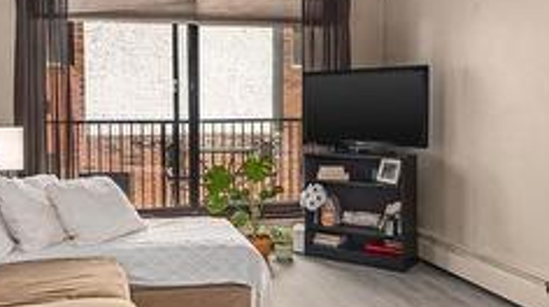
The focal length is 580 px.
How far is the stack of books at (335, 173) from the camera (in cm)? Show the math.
Edge pixels: (317, 173), (348, 173)
True size ≈ 23.3 cm
Size in pixels = 348 − 317 = 31 px
Depth = focal length × true size / size in pixels = 580 × 23.3 / 31 = 435.9 cm
